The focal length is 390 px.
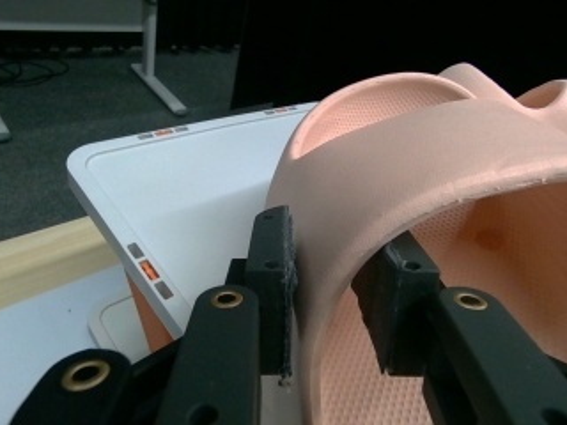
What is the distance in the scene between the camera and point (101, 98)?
1.793 meters

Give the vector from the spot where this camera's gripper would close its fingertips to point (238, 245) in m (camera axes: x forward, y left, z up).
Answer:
(0.093, 0.036, -0.010)

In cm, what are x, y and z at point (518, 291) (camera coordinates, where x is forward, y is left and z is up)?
(17.2, -10.7, -3.6)

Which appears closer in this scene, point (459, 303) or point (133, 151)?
point (459, 303)

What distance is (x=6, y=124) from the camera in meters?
1.495

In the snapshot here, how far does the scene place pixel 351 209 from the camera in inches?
3.42

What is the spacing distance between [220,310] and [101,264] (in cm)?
37.6

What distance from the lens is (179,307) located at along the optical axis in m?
0.168

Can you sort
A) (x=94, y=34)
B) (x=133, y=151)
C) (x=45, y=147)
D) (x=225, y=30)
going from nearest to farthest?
(x=133, y=151) → (x=45, y=147) → (x=94, y=34) → (x=225, y=30)

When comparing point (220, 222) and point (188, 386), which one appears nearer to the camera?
point (188, 386)

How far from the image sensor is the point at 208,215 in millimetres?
217

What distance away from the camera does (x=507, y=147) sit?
0.084 meters

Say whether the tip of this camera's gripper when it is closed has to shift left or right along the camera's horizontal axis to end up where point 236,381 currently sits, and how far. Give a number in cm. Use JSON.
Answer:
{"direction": "left", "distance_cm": 1.8}

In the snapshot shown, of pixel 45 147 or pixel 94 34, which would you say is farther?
pixel 94 34

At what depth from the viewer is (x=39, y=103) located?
5.382 ft

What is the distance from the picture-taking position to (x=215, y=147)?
26.7 cm

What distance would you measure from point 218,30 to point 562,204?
102.59 inches

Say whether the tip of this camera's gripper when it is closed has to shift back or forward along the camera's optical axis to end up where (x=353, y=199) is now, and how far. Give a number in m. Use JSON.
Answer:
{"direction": "back", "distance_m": 0.025}

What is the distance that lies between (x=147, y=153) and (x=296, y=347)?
192 mm

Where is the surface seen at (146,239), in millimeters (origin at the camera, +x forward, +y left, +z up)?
(191, 68, -14)

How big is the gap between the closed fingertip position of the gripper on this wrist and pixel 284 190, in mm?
28

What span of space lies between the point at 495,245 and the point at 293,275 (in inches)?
5.16

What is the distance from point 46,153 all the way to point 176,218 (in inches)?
58.76

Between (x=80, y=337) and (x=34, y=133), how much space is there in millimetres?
1480

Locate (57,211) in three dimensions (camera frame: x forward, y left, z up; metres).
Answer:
(1.260, 0.735, 0.003)

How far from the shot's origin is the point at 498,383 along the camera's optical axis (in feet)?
0.167

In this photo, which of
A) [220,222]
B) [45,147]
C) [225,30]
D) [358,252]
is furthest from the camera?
[225,30]
